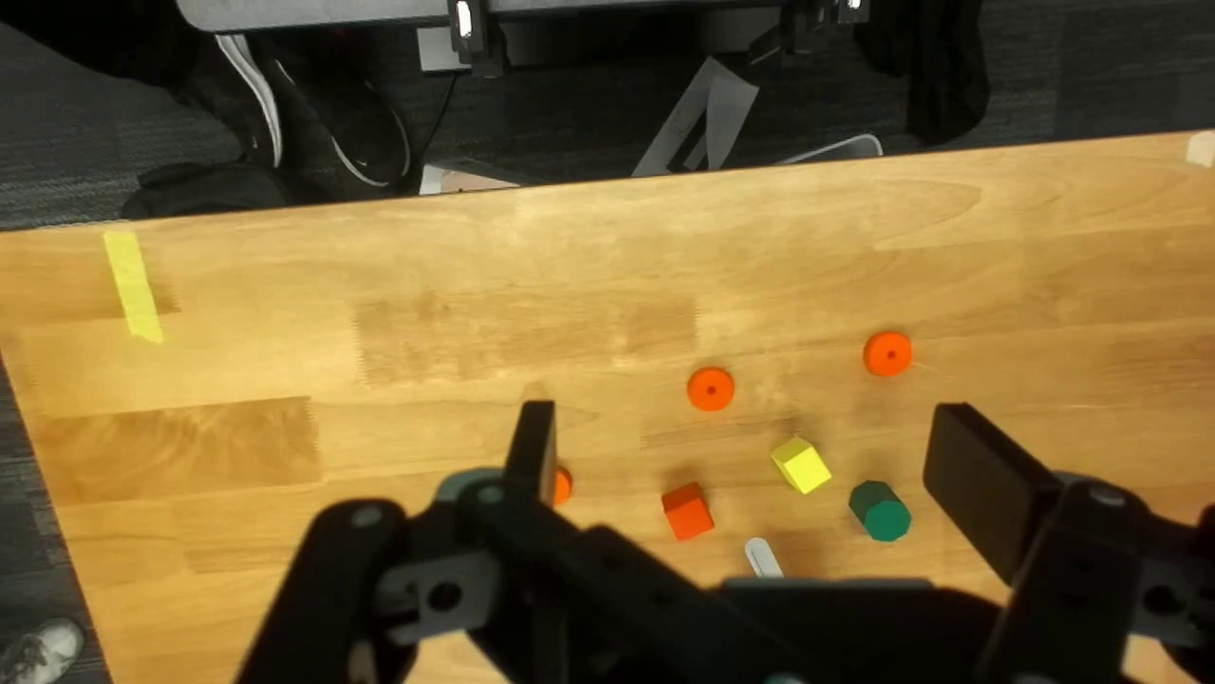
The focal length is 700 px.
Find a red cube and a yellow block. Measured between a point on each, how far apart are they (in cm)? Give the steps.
Red cube: at (688, 514), depth ≈ 57.1 cm
Yellow block: at (802, 465), depth ≈ 56.5 cm
Offset in the image plane ≈ 10.0 cm
Depth offset = 57.1 − 56.5 = 0.6 cm
Total distance = √(offset in the image plane² + depth offset²) = √(10.0² + 0.6²) = 10.0 cm
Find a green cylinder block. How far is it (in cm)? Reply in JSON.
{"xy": [882, 514], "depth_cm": 57.0}
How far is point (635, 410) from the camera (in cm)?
57.7
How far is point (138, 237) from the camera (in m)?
0.520
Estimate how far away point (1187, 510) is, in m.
0.627
